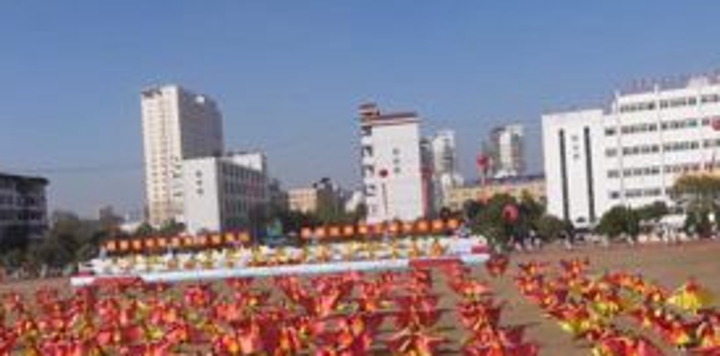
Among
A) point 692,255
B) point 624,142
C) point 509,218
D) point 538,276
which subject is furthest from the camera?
point 624,142

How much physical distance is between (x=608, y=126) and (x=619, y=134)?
123 cm

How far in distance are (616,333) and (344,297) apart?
37.3ft

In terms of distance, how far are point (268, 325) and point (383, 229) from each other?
30104 millimetres

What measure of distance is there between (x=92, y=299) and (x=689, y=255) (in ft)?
85.2

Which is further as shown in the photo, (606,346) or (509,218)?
(509,218)

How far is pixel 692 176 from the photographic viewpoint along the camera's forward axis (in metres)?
67.8

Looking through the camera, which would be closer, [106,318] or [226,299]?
[106,318]

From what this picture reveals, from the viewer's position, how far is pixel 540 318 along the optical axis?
20901mm

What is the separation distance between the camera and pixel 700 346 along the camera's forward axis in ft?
48.9

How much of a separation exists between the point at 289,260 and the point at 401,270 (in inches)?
246

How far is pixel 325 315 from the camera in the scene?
21.0 meters

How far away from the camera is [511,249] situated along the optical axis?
174ft

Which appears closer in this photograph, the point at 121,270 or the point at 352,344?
the point at 352,344

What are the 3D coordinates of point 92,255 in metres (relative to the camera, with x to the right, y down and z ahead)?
(-20.64, 5.98, 63.18)

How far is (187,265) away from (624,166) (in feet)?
151

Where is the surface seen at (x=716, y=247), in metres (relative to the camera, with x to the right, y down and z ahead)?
(17.10, 3.39, 41.88)

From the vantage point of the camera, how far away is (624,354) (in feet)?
46.2

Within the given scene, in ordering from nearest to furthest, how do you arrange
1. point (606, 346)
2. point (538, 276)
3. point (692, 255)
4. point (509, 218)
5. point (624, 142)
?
point (606, 346) → point (538, 276) → point (692, 255) → point (509, 218) → point (624, 142)

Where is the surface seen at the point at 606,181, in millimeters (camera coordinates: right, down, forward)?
(21471, 403, 75572)

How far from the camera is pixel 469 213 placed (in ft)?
220

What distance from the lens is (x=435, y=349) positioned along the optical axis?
54.6 feet

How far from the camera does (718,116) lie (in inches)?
2875
